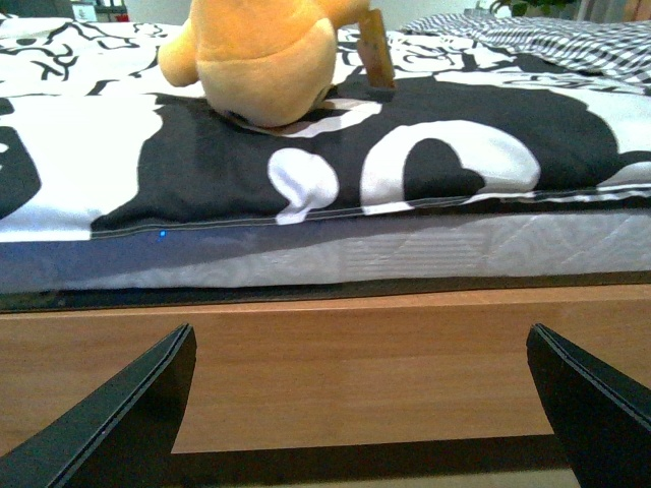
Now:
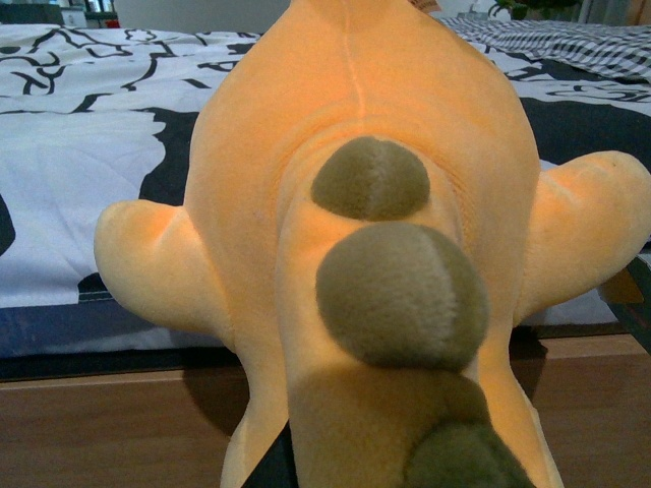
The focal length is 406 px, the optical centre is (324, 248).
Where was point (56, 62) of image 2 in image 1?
[69, 53]
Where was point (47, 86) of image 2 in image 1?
[62, 74]
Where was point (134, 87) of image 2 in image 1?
[140, 75]
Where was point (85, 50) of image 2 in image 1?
[96, 42]
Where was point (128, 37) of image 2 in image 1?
[136, 30]
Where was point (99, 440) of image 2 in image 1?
hidden
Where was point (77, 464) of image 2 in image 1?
hidden
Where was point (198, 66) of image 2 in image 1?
hidden
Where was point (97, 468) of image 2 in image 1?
hidden
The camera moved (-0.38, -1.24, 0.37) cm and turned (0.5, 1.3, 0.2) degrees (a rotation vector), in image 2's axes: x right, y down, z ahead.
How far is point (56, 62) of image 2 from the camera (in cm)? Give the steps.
In image 1: (69, 53)
Lens distortion: small
Corrected for the turn = (69, 53) rotated by (-0.5, -1.3, -0.2) degrees = (56, 55)
Shift in y = 55 − 62 = -7 px, too small to triangulate
Depth ≈ 65.5 cm
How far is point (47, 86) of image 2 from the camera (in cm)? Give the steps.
In image 1: (62, 74)
Lens distortion: small
Corrected for the turn = (62, 74) rotated by (-0.5, -1.3, -0.2) degrees = (49, 77)
Shift in y = 77 − 86 = -9 px, too small to triangulate
Depth ≈ 47.8 cm
